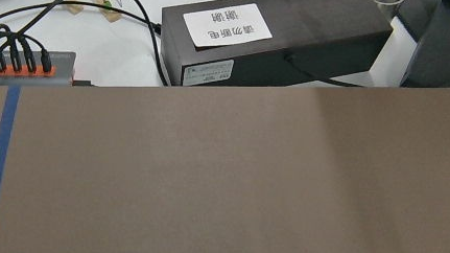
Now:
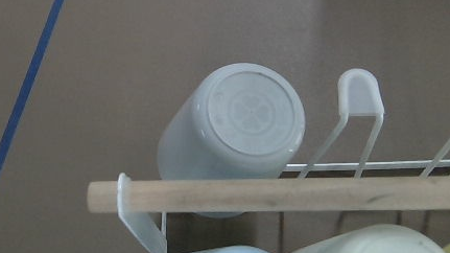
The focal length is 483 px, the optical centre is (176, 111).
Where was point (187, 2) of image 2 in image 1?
[171, 198]
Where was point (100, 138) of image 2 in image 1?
out of view
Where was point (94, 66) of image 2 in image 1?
out of view
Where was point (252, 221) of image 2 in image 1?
out of view
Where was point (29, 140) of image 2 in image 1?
out of view
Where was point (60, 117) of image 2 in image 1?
out of view
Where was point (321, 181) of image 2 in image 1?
out of view
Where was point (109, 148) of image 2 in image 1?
out of view
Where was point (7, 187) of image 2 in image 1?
out of view
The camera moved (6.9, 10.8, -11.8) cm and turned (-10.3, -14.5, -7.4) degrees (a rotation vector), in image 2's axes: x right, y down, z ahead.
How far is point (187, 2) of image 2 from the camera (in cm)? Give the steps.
Match in image 1: (171, 198)
Lens distortion: small
With the camera's turn undone = (171, 198) rotated by (10.3, 14.5, 7.4) degrees = (289, 118)
Shift in y = 118 - 2 = 116 px
Pixels from centre = 118 - 111 = 7 px
Depth = (focal length * move down - pixels from centre * move ahead) / shift = (483 * 10.8 - 7 * (-11.8)) / 116 = (5216.4 - (-82.6)) / 116 = 5299 / 116 = 45.7 cm
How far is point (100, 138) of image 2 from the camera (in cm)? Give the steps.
Match in image 1: out of view, so can't triangulate
Depth by eye ~ 41.1 cm
